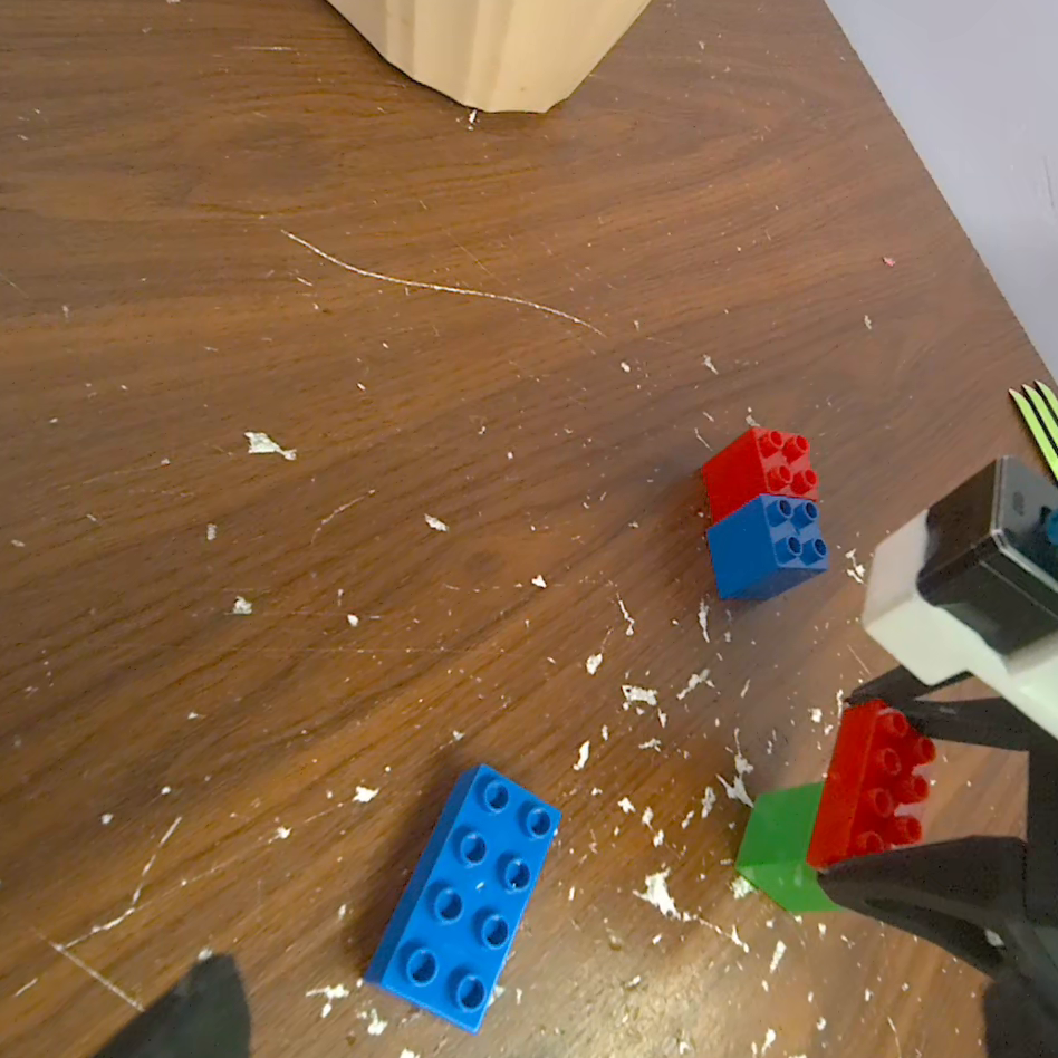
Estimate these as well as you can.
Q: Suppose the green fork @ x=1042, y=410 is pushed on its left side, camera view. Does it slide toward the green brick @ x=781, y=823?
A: No
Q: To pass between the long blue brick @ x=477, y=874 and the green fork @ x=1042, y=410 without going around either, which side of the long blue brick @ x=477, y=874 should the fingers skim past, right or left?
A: Right
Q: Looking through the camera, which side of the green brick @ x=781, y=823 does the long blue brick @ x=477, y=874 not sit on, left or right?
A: Right
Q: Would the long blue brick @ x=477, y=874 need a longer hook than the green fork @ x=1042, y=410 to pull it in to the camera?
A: No
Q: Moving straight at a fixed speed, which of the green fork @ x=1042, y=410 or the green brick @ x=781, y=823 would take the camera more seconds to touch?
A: The green fork
